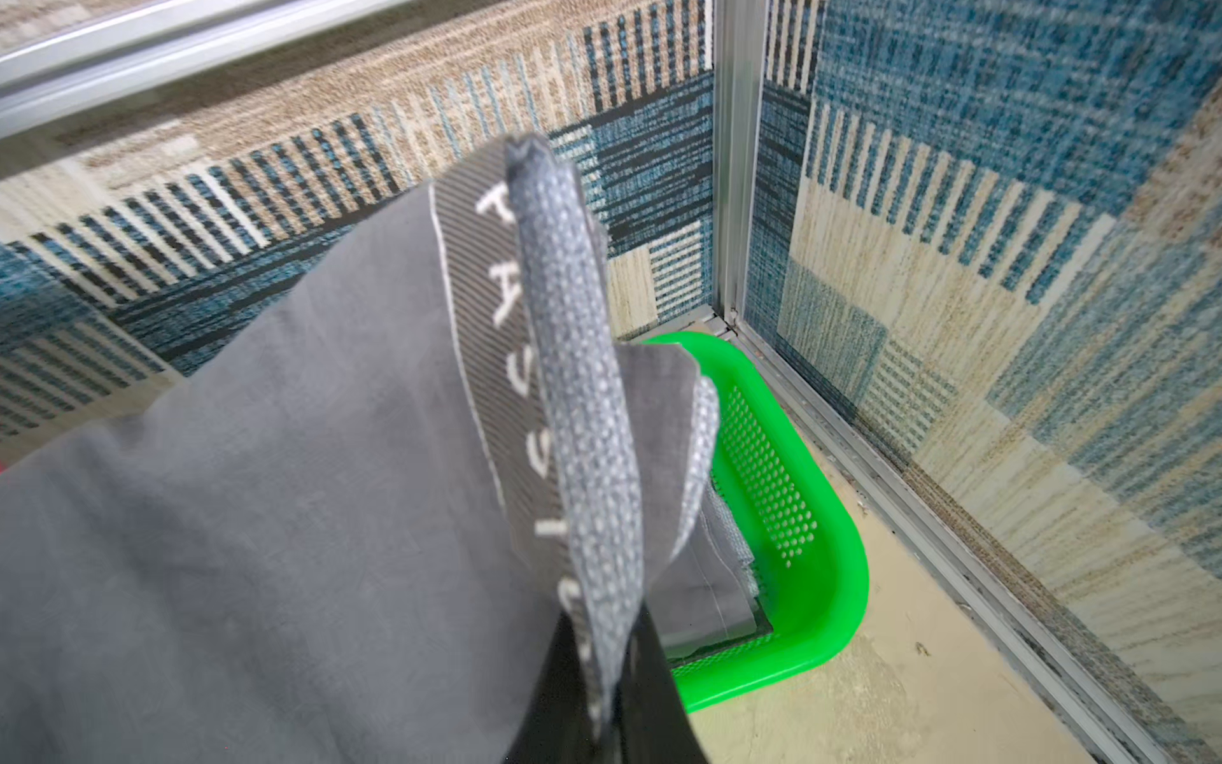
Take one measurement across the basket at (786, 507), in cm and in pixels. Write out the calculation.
Real size ≈ 22.0 cm
Edges: (751, 363), (775, 682)
Size in the image = √((775 − 751)² + (682 − 363)²) = 320 px
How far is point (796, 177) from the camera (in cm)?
40.4
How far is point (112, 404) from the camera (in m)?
0.382
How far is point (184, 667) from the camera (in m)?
0.140
